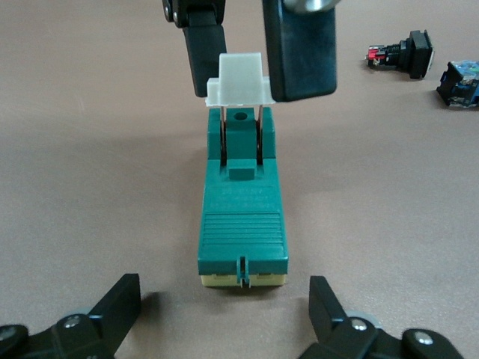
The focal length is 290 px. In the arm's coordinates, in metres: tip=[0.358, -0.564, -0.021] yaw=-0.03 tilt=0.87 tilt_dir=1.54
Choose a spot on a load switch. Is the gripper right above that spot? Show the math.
Load switch: pixel (242, 217)
Going straight down, the gripper lands at: (223, 292)
Offset right in the picture: about 0.011 m
Offset up in the picture: about 0.021 m
Picture right, in the arm's axes = (cos(yaw), sin(yaw)) = (cos(-0.03), sin(-0.03)) = (1.000, -0.030)
Picture up, in the arm's axes = (-sin(yaw), cos(yaw)) = (0.030, 1.000)
Move = offset right * picture right + offset up * picture up = 0.011 * (1.000, -0.030) + 0.021 * (0.030, 1.000) = (0.012, 0.021) m
Target = tip + move = (0.358, -0.564) + (0.012, 0.021) = (0.370, -0.543) m
Length of the move = sqrt(0.012^2 + 0.021^2) = 0.024 m
Lined up (within 0.02 m)? 0.024 >= 0.02, so no
